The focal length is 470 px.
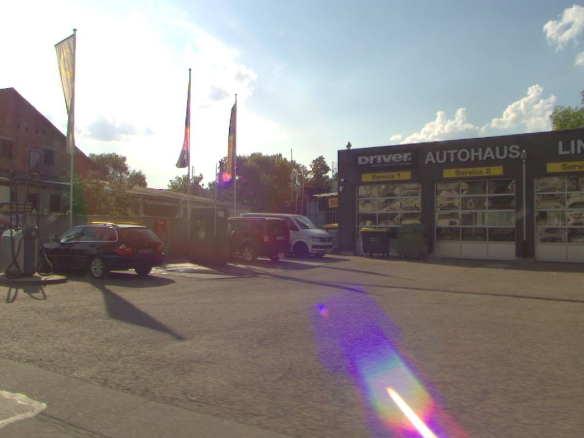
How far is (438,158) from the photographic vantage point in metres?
21.4

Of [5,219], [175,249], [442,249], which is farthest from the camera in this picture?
[442,249]

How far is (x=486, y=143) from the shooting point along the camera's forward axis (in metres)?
20.6

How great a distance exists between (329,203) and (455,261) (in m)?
8.76

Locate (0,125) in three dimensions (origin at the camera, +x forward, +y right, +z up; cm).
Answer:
(3093, -1998, 619)

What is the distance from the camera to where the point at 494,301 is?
380 inches

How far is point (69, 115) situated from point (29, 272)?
7.55 metres

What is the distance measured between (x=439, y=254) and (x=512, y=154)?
17.0ft

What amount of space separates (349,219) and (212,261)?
345 inches

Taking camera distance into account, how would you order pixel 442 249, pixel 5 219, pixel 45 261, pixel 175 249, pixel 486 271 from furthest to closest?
pixel 442 249 → pixel 175 249 → pixel 486 271 → pixel 5 219 → pixel 45 261

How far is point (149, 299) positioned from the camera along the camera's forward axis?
8.68 metres

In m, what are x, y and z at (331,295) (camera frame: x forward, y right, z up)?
(9.87, 0.81, -1.54)

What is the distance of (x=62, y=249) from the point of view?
12817mm

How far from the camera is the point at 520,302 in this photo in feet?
31.7

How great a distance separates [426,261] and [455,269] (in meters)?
3.52

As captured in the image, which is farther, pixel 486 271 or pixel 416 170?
pixel 416 170

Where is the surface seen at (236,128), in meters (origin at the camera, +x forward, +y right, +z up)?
(23.73, -2.87, 4.46)

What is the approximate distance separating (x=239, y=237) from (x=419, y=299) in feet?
33.6

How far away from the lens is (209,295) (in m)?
9.53

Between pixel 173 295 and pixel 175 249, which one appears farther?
pixel 175 249

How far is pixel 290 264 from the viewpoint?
18.1 meters

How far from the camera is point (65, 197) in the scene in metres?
27.4

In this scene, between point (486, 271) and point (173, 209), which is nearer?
point (486, 271)
